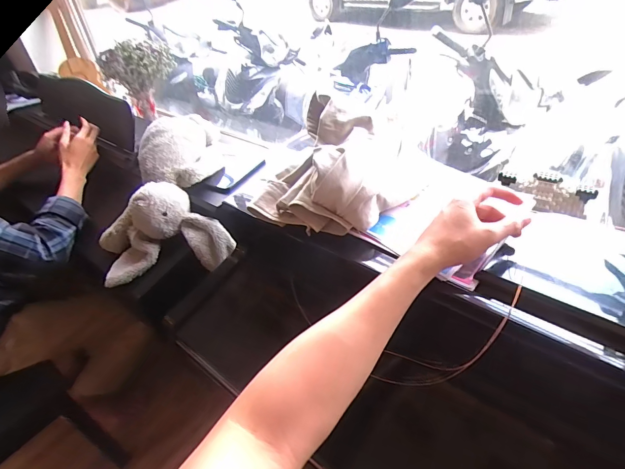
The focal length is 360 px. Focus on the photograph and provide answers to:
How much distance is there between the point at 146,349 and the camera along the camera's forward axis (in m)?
1.32

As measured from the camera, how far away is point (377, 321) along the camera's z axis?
0.37 m

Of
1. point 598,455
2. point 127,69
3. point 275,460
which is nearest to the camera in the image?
point 275,460

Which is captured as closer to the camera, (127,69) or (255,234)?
(255,234)

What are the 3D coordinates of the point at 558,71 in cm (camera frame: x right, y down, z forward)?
(92.5, -61.4, 137.2)

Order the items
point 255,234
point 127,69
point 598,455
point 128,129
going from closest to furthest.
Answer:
point 598,455, point 255,234, point 128,129, point 127,69

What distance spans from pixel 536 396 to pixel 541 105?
1.24 meters

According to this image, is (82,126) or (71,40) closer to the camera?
(82,126)

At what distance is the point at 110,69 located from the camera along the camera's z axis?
3.796 ft

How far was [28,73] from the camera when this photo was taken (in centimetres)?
157.5

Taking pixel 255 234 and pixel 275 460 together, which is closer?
pixel 275 460

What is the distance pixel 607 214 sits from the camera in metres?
1.03

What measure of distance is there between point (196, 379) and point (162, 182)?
0.77 meters

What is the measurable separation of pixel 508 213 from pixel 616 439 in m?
0.32

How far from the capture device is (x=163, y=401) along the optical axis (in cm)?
122.9

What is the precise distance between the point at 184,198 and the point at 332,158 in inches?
16.34

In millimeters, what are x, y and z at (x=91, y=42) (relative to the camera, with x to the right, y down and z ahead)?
(-1088, -945, 1793)

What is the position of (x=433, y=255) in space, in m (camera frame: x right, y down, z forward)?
(0.128, 0.023, 0.387)

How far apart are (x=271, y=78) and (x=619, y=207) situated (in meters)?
2.01

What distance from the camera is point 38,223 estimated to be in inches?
34.75

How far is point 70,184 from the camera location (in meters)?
0.98

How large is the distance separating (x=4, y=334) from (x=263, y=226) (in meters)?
0.89

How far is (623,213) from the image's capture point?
1.01 meters
